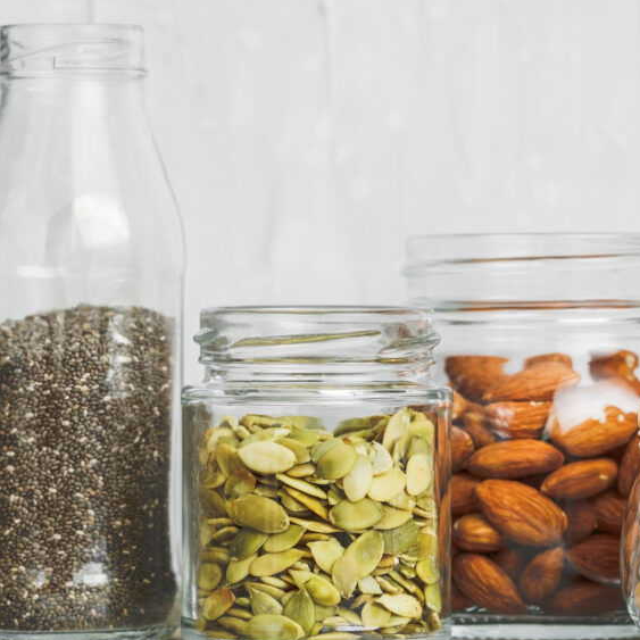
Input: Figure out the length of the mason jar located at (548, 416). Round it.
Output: Around 11 cm.
